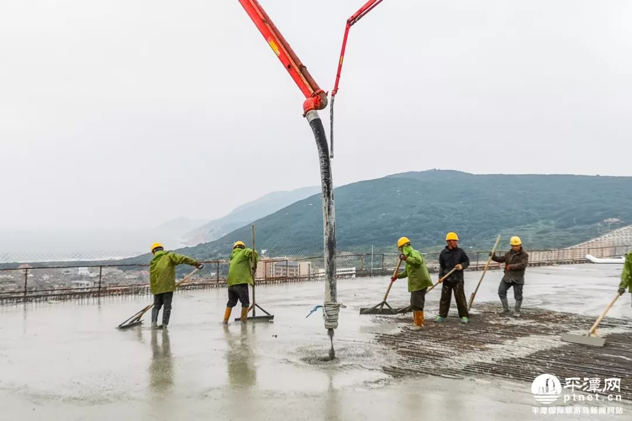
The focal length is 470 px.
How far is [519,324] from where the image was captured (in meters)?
9.16

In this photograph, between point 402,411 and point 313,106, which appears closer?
point 402,411

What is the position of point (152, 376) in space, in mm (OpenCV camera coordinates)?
(-1992, 2020, 5766)

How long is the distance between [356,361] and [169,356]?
2668 millimetres

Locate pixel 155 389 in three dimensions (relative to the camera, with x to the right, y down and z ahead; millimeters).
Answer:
(-1768, 1981, 5230)

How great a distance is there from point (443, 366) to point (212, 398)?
2.92 metres

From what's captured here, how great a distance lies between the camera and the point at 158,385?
5387mm

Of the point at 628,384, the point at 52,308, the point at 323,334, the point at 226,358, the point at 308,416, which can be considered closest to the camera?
the point at 308,416

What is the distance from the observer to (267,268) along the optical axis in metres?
19.9

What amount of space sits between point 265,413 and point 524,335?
5.33 m

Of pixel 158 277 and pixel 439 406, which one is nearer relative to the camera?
pixel 439 406

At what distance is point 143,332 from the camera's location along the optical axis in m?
8.66

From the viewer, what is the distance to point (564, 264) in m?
29.5

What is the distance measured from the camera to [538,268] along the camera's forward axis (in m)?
26.9

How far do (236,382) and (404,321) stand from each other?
4.89 metres

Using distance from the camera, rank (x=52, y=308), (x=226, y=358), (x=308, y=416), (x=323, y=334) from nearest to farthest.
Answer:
1. (x=308, y=416)
2. (x=226, y=358)
3. (x=323, y=334)
4. (x=52, y=308)

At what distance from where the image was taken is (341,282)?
65.1ft

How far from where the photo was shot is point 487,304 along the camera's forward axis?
39.2 ft

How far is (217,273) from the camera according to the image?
657 inches

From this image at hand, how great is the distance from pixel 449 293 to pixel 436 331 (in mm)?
1255

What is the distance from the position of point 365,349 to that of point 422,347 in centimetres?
87

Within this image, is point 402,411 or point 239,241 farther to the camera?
point 239,241

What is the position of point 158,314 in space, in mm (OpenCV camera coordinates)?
(-3276, 2158, 9836)
